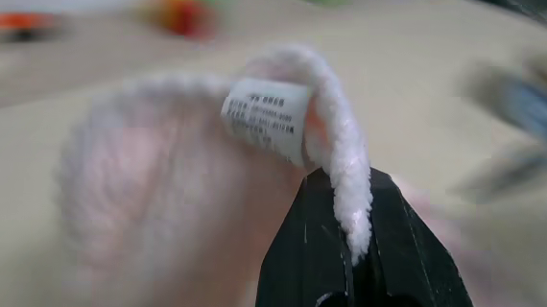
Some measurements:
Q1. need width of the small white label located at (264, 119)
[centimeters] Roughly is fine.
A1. 2 centimeters

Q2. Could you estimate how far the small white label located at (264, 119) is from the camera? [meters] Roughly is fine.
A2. 0.10 meters

